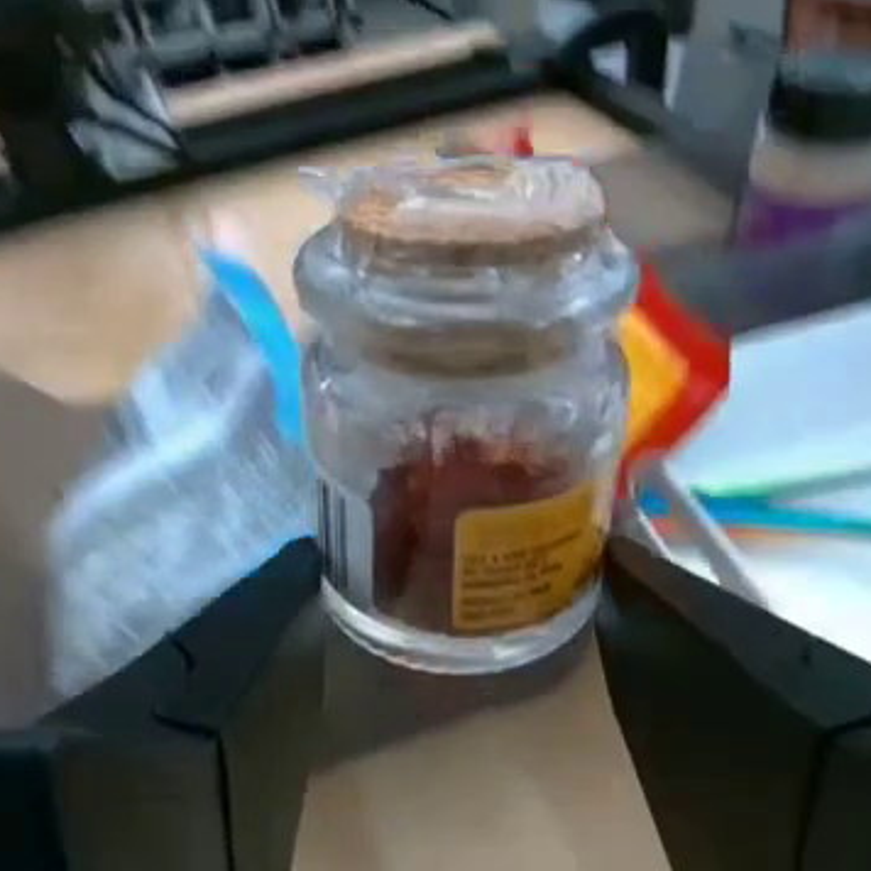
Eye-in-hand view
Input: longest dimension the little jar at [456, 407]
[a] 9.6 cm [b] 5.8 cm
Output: b
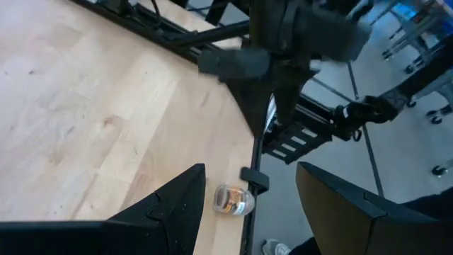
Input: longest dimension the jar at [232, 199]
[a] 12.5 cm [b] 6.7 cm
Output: b
